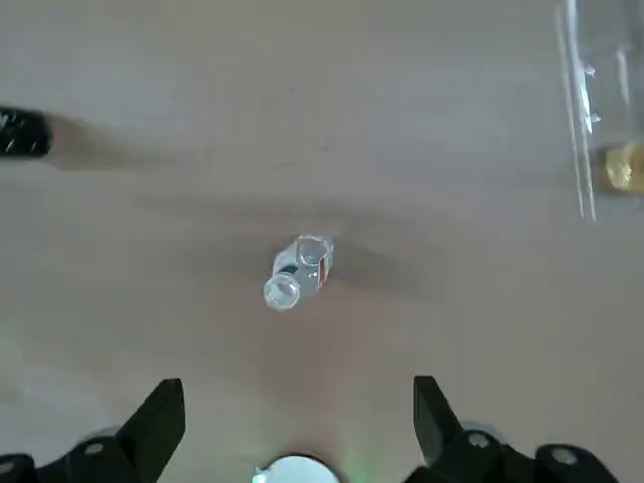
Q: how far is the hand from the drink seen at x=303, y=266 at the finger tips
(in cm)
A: 35.3
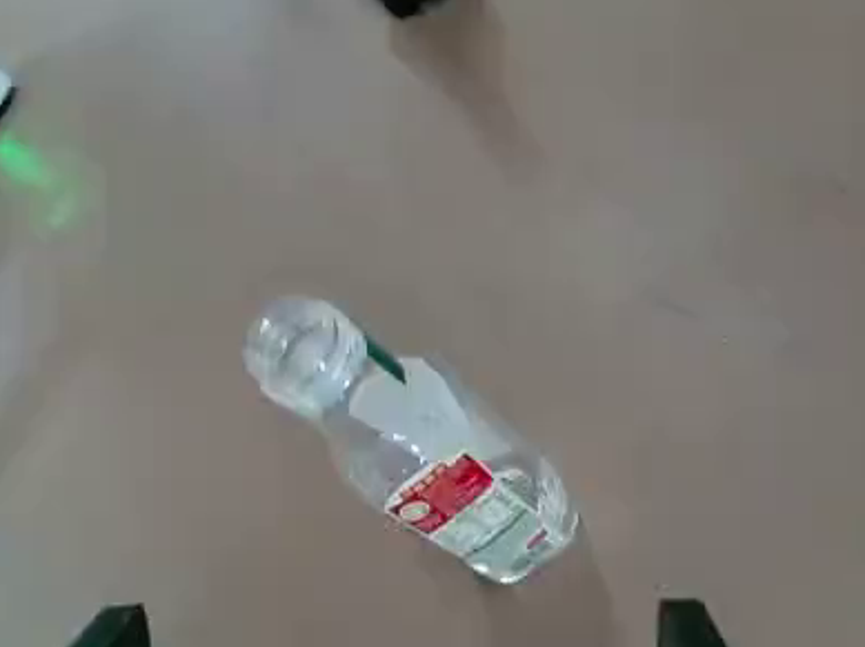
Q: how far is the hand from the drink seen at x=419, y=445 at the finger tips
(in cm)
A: 19.6
